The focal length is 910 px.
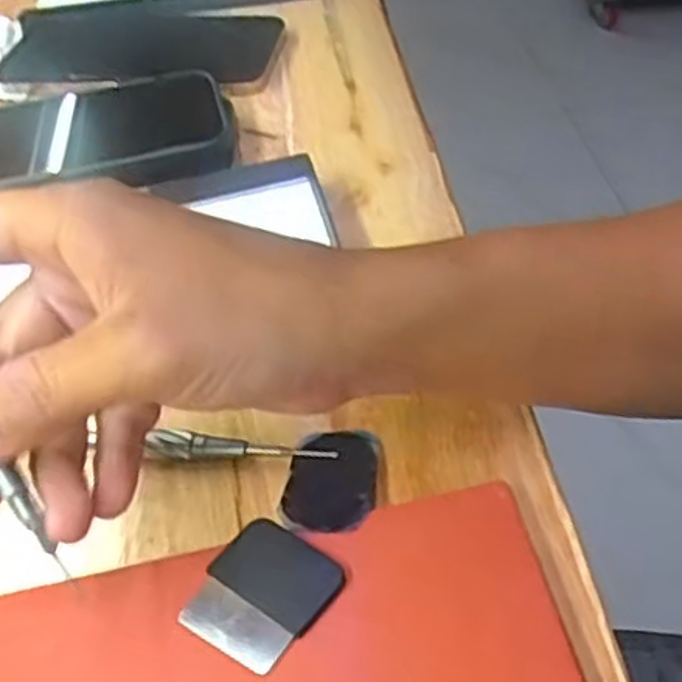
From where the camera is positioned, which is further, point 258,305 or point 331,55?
point 331,55

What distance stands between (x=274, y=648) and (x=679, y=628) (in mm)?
921

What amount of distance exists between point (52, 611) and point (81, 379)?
0.311ft

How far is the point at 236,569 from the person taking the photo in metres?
0.294

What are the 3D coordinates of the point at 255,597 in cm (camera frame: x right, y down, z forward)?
(-2.6, 8.0, 28.6)

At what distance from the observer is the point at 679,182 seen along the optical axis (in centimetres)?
184.6

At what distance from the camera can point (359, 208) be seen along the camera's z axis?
432 mm

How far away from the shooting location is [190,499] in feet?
1.070

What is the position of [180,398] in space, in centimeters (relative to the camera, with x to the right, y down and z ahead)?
(-4.2, 1.5, 24.6)

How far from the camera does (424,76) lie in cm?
178.0

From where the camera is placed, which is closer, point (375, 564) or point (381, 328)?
point (381, 328)

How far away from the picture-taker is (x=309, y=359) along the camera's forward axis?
9.96 inches

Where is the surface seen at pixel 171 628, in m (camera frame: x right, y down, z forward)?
(-0.051, 0.088, 0.282)

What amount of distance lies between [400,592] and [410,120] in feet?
0.904

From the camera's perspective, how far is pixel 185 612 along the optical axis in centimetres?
28.6

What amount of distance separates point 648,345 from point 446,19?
66.67 inches

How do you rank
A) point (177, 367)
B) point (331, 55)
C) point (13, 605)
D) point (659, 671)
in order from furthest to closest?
point (331, 55) > point (659, 671) > point (13, 605) > point (177, 367)

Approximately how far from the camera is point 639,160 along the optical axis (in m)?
1.810

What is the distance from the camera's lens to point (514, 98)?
5.782 feet

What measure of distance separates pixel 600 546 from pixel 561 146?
3.116 ft

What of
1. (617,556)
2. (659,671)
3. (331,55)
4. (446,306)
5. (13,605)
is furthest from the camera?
(617,556)

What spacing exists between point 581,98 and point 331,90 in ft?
4.411

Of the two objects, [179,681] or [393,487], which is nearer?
[179,681]
